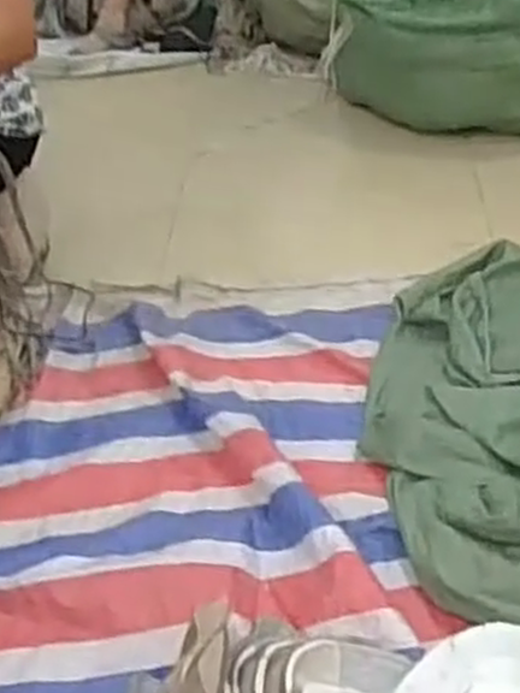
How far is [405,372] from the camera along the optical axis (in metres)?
1.313

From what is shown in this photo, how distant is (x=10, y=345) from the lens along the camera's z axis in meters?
1.424

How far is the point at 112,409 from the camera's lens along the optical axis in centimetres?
138.0

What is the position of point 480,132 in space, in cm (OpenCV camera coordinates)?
(44.9, -43.4, 185.3)

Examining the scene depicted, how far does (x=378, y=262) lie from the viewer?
5.290 ft

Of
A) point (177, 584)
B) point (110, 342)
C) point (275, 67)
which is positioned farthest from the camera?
point (275, 67)

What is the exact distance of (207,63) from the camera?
2.253 metres

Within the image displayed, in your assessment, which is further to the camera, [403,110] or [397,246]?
[403,110]

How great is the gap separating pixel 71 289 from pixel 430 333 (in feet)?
1.996

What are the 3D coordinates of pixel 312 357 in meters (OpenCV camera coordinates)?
(0.081, 0.017, 1.406)

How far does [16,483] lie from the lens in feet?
4.265

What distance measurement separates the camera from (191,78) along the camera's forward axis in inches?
86.71

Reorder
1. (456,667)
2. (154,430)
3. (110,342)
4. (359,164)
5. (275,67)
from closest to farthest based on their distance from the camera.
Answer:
(456,667)
(154,430)
(110,342)
(359,164)
(275,67)

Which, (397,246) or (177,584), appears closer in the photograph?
(177,584)

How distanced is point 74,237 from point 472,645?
1075mm

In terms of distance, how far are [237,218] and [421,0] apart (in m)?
0.534

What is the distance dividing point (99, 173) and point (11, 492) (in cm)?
78.1

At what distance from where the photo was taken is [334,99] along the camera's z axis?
81.09 inches

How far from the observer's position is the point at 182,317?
1.498m

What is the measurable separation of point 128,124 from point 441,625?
138.3 centimetres

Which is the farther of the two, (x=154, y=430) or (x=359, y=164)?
(x=359, y=164)

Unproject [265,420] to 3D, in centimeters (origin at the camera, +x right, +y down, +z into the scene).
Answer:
(0.9, 10.6, 132.5)

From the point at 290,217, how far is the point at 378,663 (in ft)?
3.143
